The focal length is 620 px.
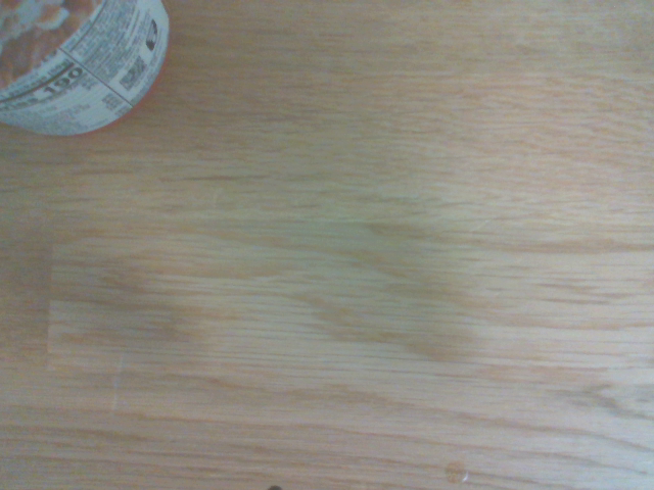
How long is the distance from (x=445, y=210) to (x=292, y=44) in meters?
0.081

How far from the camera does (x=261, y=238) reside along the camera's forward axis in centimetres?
22.2

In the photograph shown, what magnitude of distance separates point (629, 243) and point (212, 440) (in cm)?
16.2

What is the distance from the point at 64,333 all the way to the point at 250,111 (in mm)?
103

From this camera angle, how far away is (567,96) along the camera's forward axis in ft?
0.721

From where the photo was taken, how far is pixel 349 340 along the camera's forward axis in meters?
0.220

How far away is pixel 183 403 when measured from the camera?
0.726 ft

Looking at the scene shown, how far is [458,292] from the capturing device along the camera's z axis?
219 millimetres

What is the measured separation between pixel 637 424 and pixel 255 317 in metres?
0.138

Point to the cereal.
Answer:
(72, 61)

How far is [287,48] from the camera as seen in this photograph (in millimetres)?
223

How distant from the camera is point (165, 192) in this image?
0.223 meters

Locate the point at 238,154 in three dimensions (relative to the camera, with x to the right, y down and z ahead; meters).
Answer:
(-0.032, -0.030, 0.222)

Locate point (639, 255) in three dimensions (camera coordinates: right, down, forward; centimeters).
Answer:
(10.8, 0.6, 21.8)

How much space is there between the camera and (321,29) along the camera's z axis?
22.2cm
